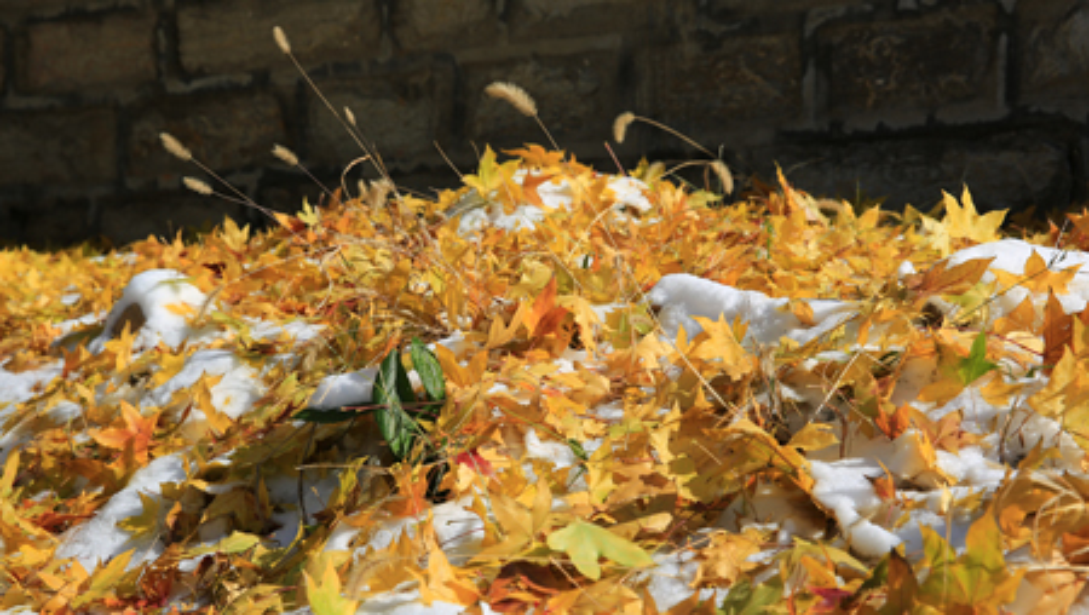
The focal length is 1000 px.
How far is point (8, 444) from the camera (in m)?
0.824
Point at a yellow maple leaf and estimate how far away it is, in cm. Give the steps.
Pixel: (971, 219)
Endpoints: (942, 202), (1000, 238)
Apparent size = √((1000 − 942)² + (238 − 202)²) = 68 px
True size ≈ 6.6 cm
Distance = focal length × true size ÷ apparent size = 1000 × 6.6 ÷ 68 = 97.1 cm
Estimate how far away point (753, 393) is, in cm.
66.2
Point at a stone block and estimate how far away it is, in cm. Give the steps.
Pixel: (935, 170)
Endpoints: (756, 165), (1073, 175)
Apparent size = √((1073 − 756)² + (175 − 165)²) = 317 px
True size ≈ 44.6 cm
Distance = focal length × true size ÷ apparent size = 1000 × 44.6 ÷ 317 = 140.7 cm
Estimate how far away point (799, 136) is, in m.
1.453
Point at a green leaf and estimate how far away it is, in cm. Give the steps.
Pixel: (393, 405)
Endpoints: (390, 352), (400, 458)
Apparent size = √((400 − 390)² + (458 − 352)²) = 106 px
True size ≈ 7.0 cm
Distance = focal length × true size ÷ apparent size = 1000 × 7.0 ÷ 106 = 66.0 cm
